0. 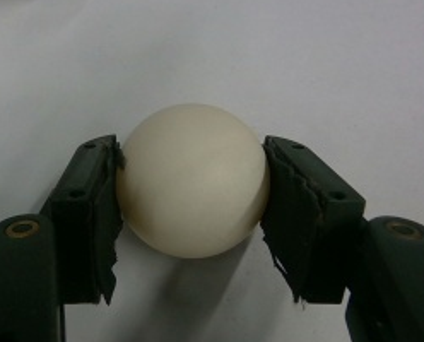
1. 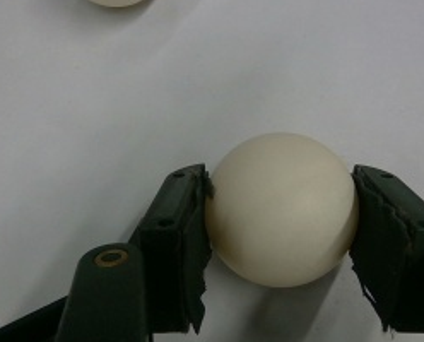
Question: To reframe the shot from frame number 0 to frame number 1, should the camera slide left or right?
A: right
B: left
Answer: B: left

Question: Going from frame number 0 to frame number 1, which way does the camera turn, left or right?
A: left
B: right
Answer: A: left

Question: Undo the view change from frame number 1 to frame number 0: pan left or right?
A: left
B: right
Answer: A: left

